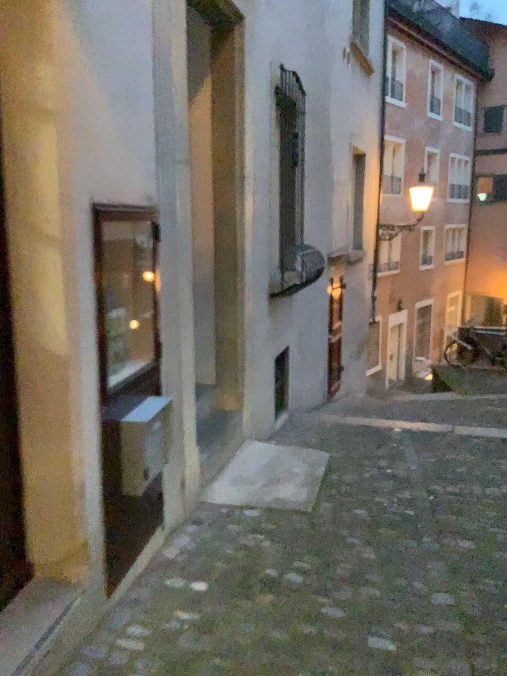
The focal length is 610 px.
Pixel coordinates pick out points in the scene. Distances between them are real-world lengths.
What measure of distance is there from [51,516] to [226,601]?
2.69 ft

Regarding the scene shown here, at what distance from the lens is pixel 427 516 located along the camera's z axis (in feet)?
11.6

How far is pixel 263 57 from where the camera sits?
15.1ft

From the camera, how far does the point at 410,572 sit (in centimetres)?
282

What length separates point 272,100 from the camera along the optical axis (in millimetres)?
4825

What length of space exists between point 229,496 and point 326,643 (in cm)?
142

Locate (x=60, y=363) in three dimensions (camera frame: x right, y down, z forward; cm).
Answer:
(-64, 8, 203)

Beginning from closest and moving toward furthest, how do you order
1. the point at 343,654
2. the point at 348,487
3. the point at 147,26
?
the point at 343,654, the point at 147,26, the point at 348,487

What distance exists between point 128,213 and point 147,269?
469 mm

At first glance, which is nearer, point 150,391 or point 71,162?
point 71,162

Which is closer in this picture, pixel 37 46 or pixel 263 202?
pixel 37 46

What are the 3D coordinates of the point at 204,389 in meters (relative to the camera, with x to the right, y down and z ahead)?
(-0.34, 0.35, 4.20)

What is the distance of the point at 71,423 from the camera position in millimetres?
2061

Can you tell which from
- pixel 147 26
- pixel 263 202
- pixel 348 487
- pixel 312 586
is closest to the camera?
pixel 147 26

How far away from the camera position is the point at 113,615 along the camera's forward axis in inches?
91.0

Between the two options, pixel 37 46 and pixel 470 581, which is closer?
pixel 37 46

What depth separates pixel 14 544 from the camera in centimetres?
209

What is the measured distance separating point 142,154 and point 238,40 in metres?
2.21

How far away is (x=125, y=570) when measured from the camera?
2488 millimetres

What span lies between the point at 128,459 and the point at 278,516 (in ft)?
4.13

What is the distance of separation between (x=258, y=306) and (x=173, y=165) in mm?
2079

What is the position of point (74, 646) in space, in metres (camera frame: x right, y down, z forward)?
(-0.60, 1.04, 2.06)

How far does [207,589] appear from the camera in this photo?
2547mm
